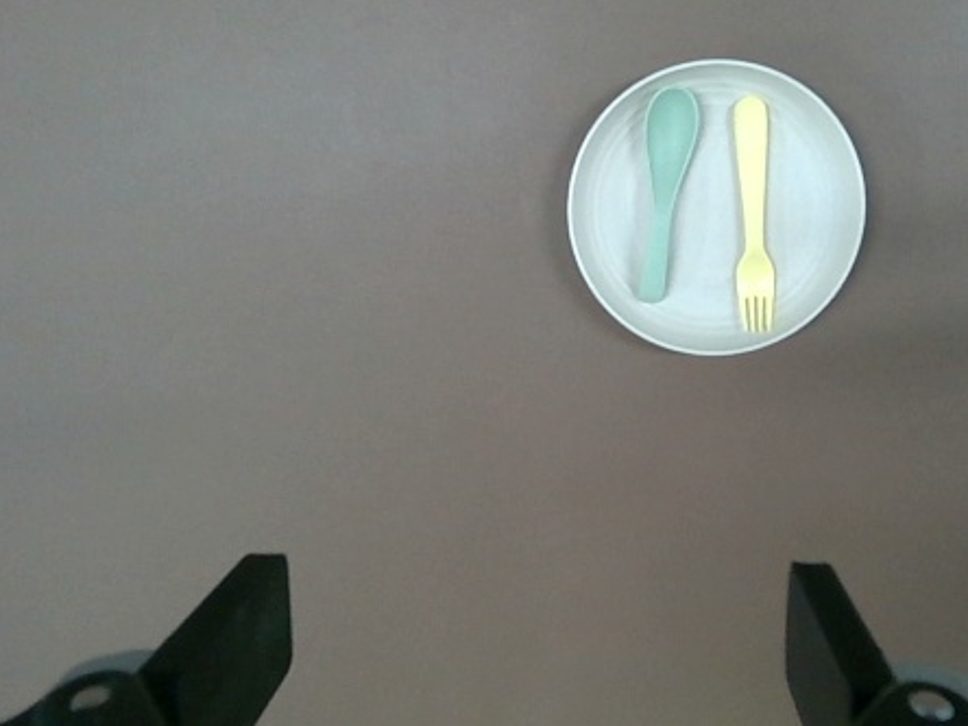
**Moving sideways at a steady speed, the plate at x=816, y=199 would exit the picture slowest by heading which way, left or right?
A) left
B) right**
A

**To reach the plate at x=816, y=199 from the image centre, should the gripper move away from or towards the image's left edge?
A) away from
B) towards**
A

